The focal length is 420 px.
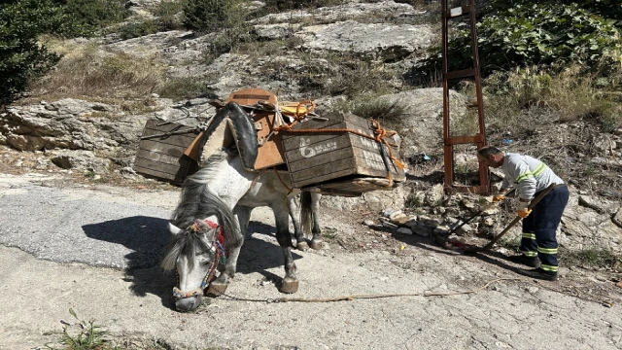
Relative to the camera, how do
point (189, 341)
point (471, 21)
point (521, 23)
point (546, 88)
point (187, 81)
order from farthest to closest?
point (187, 81)
point (521, 23)
point (546, 88)
point (471, 21)
point (189, 341)

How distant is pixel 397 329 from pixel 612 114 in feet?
18.3

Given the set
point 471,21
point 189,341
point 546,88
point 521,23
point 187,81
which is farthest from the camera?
point 187,81

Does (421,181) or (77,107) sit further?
(77,107)

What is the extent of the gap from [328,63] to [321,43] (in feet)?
5.62

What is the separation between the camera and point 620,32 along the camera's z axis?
8203mm

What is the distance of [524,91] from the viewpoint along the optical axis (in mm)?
7801

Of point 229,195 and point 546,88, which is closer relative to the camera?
point 229,195

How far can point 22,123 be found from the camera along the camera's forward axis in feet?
27.6

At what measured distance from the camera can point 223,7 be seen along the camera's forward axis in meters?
16.6

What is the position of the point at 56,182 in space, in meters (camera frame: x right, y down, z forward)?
(-4.38, 0.13, 7.21)

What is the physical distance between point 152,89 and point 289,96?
3428 mm

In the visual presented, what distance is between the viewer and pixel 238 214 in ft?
13.6

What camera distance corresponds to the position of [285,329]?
317cm

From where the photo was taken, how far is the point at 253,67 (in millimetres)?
11594

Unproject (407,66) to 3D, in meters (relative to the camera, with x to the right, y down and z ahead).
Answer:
(2.55, -2.85, 11.03)

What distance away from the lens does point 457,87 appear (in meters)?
9.49

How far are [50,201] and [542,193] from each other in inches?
241

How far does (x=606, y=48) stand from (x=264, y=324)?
8238 millimetres

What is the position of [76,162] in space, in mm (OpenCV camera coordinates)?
(-4508, -233, 8047)

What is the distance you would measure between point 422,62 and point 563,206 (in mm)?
6732

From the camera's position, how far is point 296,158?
11.6 feet

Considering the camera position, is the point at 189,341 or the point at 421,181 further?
the point at 421,181
